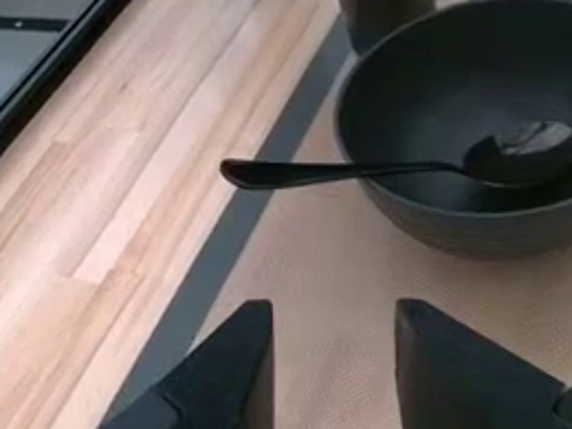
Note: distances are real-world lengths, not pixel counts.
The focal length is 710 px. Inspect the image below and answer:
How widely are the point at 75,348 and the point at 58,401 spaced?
0.104ft

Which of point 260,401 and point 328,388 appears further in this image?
point 328,388

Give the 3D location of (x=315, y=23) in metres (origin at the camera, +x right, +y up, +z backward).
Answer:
(0.022, 0.144, -0.537)

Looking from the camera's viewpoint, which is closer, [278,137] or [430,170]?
[430,170]

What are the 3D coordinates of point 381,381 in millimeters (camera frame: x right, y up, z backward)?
(45, -78, -335)

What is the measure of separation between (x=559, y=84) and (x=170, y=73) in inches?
11.38

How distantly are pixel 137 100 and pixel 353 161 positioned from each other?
0.821ft

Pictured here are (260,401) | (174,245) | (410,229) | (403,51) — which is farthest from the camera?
(174,245)

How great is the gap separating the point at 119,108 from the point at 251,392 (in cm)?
48.2

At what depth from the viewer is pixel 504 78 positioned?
39.0cm

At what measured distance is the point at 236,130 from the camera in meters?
0.480

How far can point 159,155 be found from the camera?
48.5 centimetres

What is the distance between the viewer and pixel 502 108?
0.393m

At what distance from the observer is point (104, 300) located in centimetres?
41.2

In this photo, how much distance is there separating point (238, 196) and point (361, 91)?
0.111 metres

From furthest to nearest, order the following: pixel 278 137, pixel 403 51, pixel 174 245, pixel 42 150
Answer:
pixel 42 150
pixel 278 137
pixel 174 245
pixel 403 51

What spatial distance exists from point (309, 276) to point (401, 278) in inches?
1.96

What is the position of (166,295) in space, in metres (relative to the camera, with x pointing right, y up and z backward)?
(-0.068, -0.046, -0.403)

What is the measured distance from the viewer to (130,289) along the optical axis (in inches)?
16.22

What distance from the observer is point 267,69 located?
0.516 m

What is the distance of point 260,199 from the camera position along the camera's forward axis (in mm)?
432

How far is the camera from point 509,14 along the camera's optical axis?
0.376 meters

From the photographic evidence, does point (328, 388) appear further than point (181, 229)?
No
